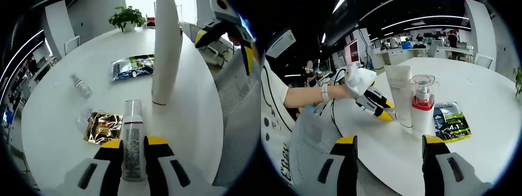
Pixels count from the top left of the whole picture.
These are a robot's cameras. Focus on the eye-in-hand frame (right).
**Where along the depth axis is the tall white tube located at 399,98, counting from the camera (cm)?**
17.4

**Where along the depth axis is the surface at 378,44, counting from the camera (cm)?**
489.0

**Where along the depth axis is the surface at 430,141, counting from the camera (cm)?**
8.4

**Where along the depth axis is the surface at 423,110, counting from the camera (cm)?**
13.9

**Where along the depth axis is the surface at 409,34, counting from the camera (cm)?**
438.8

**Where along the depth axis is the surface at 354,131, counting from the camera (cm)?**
28.4

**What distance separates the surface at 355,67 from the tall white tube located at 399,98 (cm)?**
12.4

